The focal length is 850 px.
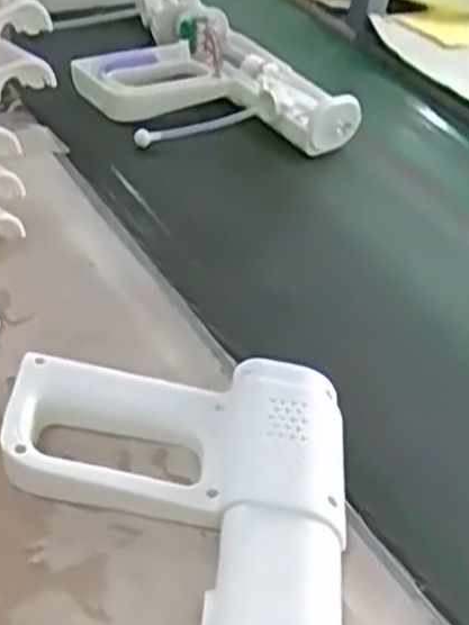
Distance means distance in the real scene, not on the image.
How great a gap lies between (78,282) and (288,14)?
626 mm

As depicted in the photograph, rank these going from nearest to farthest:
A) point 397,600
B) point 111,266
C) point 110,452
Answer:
point 397,600 → point 110,452 → point 111,266

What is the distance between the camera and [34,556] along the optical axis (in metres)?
0.404

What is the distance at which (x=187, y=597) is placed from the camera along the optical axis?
1.311 feet

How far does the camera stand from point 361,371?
0.681 m

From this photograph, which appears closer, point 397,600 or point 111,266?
point 397,600

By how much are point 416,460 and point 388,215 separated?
0.692 feet

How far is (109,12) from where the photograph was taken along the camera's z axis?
36.55 inches

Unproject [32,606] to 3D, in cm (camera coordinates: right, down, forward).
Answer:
(-9.5, 13.8, 38.7)

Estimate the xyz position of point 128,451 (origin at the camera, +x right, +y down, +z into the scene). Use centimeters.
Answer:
(-5.8, 7.7, 46.1)

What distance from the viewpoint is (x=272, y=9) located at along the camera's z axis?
3.503 feet

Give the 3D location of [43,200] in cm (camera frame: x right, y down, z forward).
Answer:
(-13.7, -7.9, 60.9)

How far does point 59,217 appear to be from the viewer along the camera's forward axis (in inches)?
23.64

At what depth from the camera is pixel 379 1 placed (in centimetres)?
94.9

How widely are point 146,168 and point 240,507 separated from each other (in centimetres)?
37.8

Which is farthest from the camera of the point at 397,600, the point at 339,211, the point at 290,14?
the point at 290,14

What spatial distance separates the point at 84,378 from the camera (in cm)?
46.9

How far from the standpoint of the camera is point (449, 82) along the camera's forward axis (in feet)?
2.881

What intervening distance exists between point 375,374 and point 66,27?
0.476m

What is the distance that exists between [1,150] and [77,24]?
39.0 cm

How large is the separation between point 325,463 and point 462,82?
1.867ft

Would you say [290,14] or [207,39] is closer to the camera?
[207,39]

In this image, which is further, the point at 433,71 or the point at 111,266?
the point at 433,71
